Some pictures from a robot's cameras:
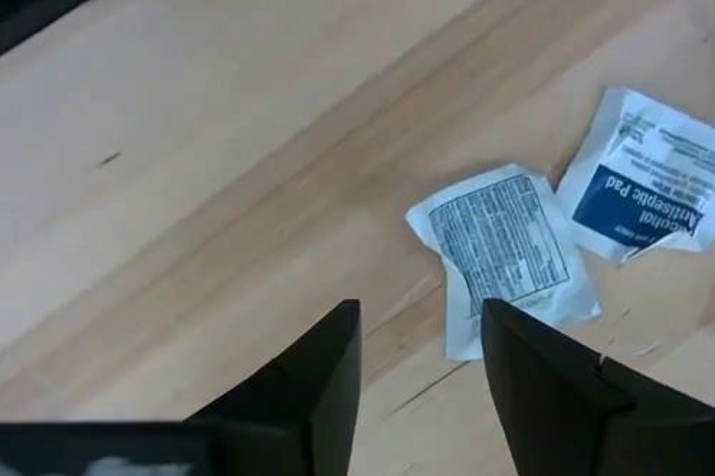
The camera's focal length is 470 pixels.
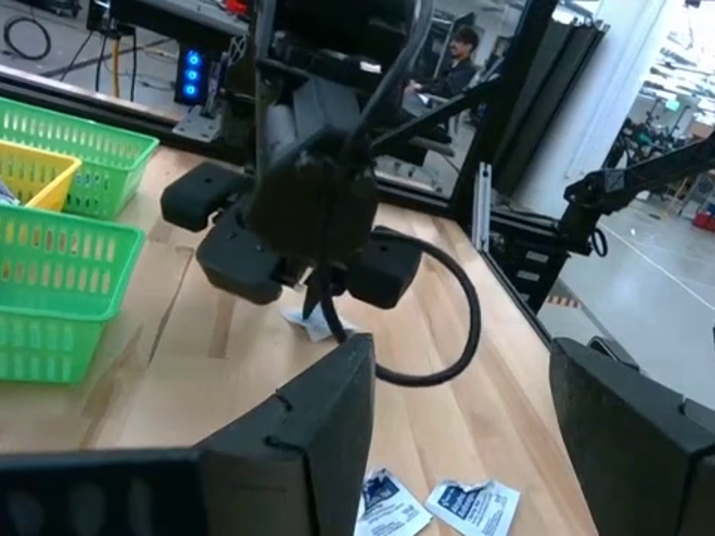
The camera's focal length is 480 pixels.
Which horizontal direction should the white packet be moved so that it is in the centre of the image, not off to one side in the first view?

left

